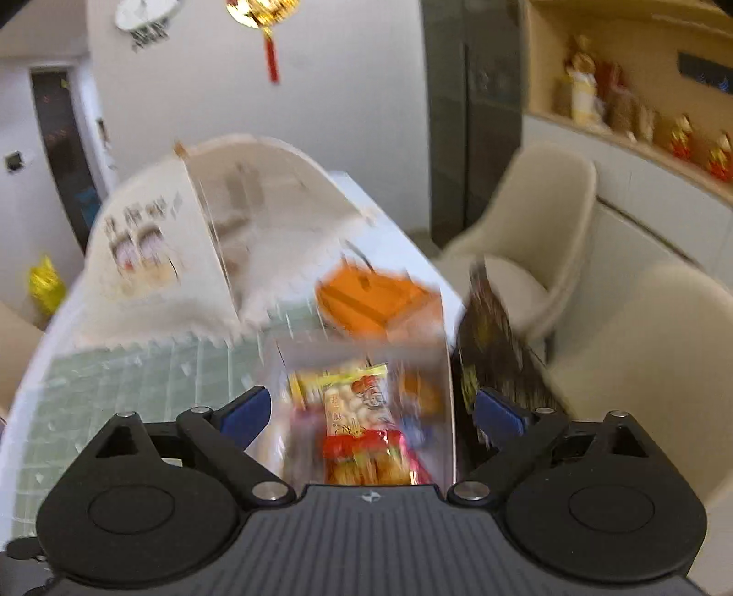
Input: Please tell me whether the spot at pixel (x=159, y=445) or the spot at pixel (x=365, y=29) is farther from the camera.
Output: The spot at pixel (x=365, y=29).
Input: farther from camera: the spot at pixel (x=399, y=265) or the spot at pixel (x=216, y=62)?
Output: The spot at pixel (x=216, y=62).
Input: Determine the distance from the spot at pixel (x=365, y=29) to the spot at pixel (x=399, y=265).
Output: About 1.632 m.
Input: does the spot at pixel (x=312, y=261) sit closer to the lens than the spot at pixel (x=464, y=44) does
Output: Yes.
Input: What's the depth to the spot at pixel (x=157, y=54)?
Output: About 1.147 m.
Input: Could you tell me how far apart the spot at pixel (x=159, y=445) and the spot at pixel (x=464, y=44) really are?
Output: About 1.749 m.
